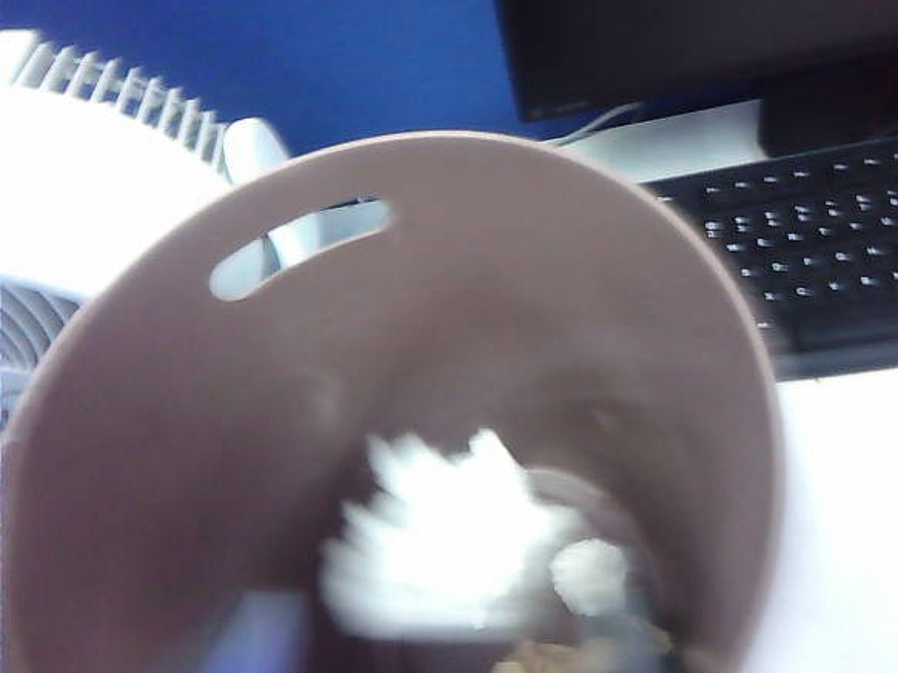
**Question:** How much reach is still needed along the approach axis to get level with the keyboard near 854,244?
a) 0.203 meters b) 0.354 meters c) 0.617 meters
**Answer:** b)

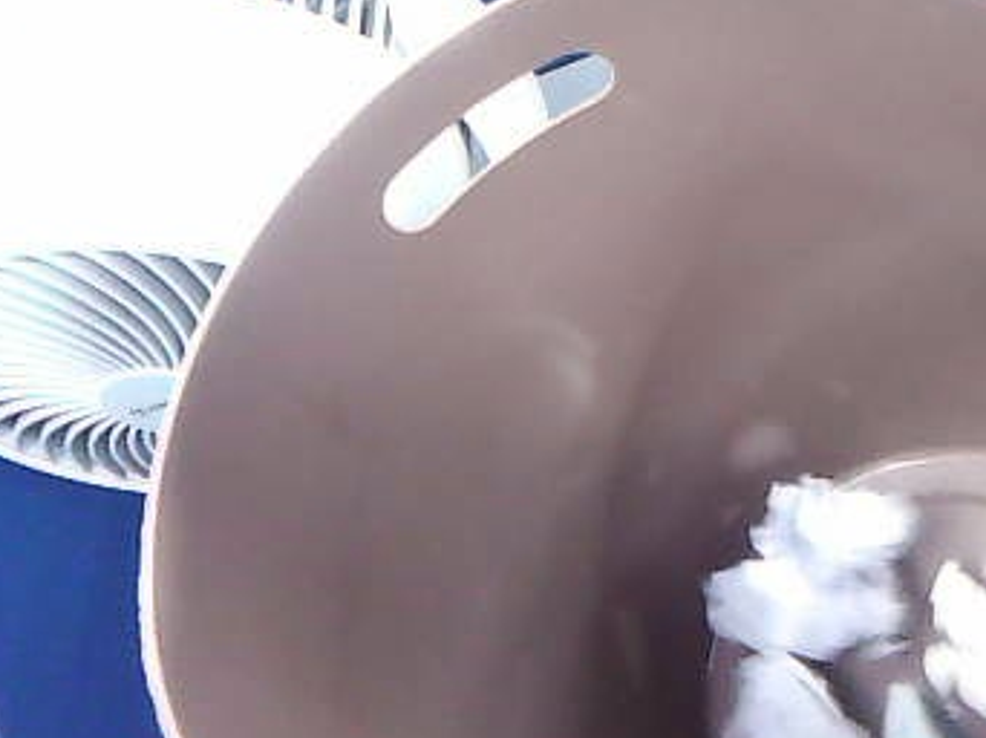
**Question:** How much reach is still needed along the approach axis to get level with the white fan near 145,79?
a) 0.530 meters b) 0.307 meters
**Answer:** b)

